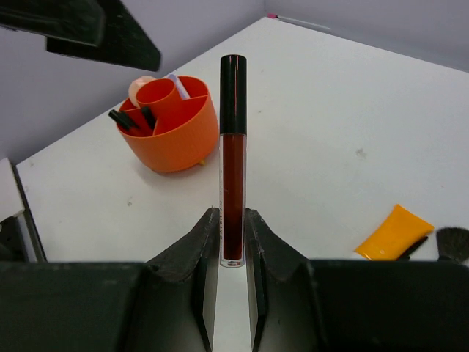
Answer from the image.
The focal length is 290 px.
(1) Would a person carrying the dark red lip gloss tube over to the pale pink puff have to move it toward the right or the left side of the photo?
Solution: Left.
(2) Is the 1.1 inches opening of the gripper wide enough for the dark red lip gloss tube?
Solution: Yes.
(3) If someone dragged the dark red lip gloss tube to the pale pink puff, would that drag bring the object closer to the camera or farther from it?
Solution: Farther.
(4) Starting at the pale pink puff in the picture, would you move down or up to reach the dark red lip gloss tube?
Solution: Down.
